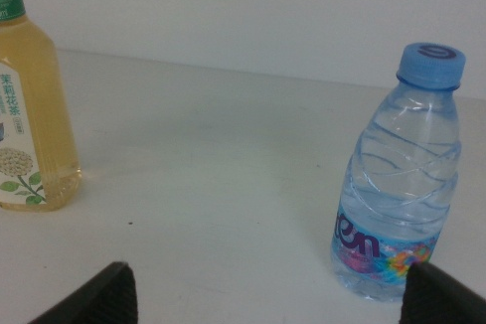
How far forward along the gripper's axis does the bottle at (402, 176) sit relative to the gripper's fingertips in cm? 12.5
What is the two-direction offset between the gripper axis and the blue cap in cm? right: 7.8, then up: 4.6
What is the remaining forward travel for the fingers to reach the blue cap in cm? 11.4
Align with the bottle at (402, 176): left or right? right
